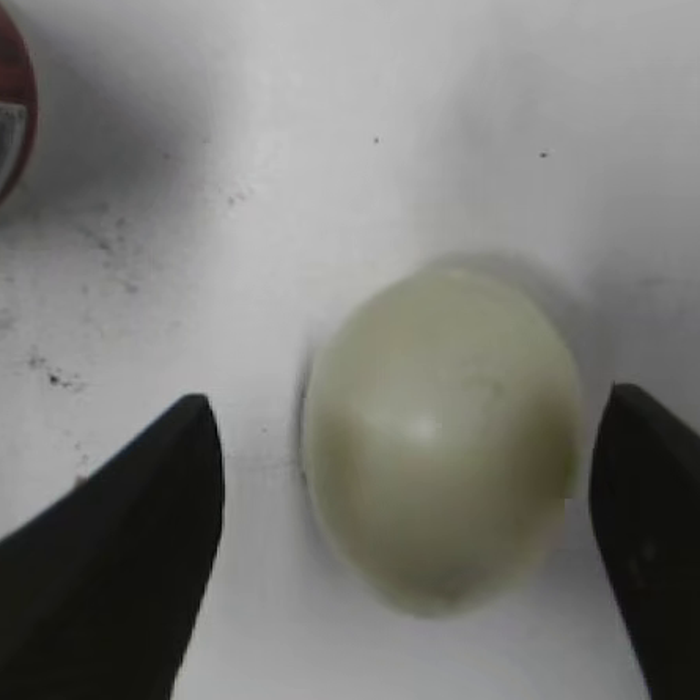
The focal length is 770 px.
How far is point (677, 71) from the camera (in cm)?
15.2
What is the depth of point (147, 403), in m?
0.166
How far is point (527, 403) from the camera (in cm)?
12.6
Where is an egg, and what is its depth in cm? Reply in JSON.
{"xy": [441, 433], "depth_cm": 11.8}
